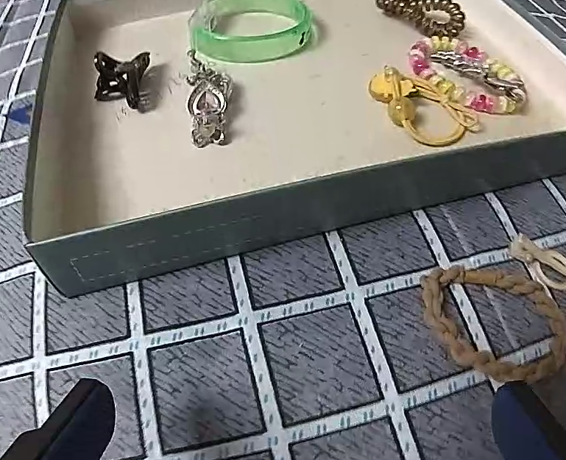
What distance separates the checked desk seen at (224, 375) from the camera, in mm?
about 144 mm
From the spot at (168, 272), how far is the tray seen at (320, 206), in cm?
about 6.1 cm
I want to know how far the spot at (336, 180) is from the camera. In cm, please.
about 15.2 cm
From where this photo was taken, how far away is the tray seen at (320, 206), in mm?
about 162 mm
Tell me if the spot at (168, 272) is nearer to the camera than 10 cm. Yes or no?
no
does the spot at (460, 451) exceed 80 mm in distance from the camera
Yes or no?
yes
